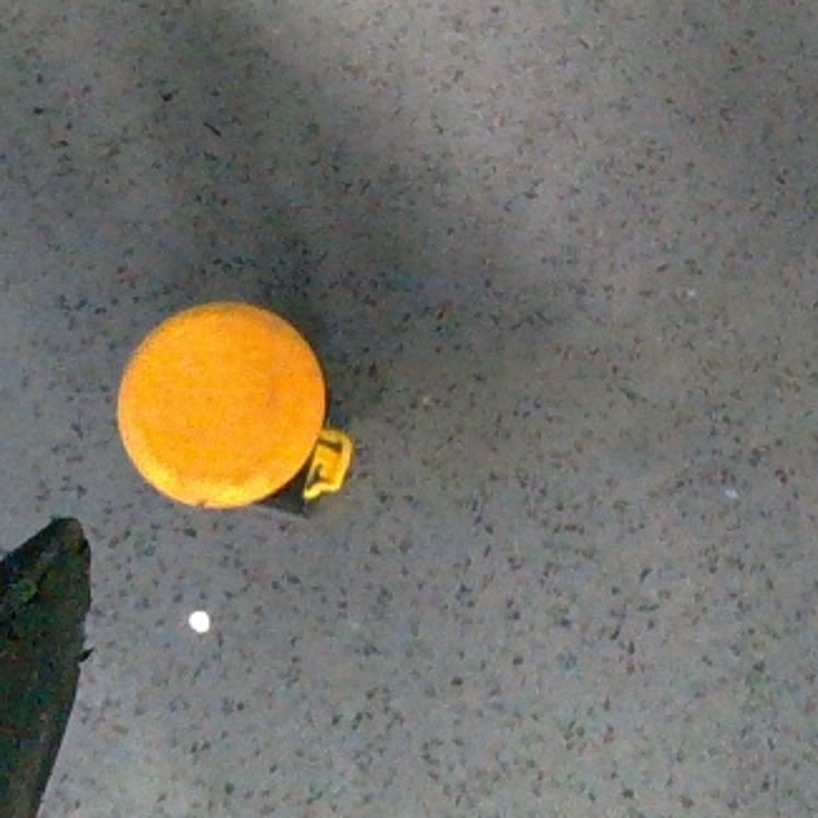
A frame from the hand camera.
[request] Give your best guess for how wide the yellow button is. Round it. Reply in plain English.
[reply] In reality, the yellow button is 4 cm wide.
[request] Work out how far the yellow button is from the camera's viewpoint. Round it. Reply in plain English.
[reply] The yellow button is at a depth of 18 cm.
